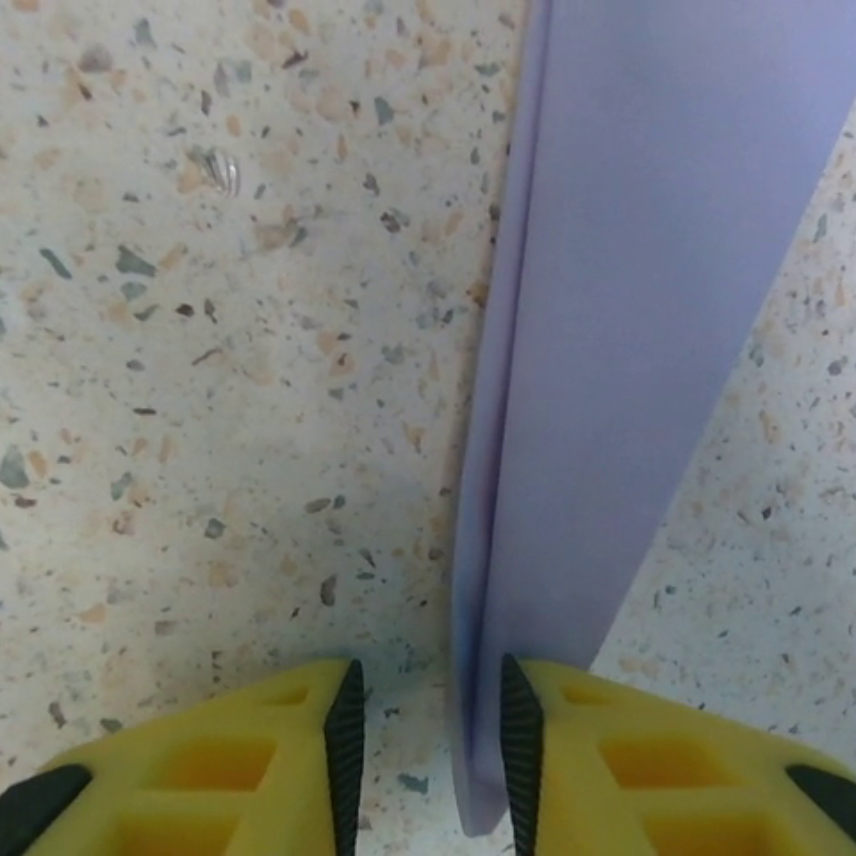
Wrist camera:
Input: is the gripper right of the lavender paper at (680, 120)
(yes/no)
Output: no
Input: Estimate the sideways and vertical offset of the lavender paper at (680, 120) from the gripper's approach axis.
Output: In the gripper's frame, pointing the fingers straight at the lavender paper at (680, 120) calls for a shift of 0.033 m right and 0.069 m up.
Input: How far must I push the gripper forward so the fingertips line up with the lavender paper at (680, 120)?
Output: Counting only the direction the gripper points, the lavender paper at (680, 120) is ahead of the jaw tips by 0.035 m.
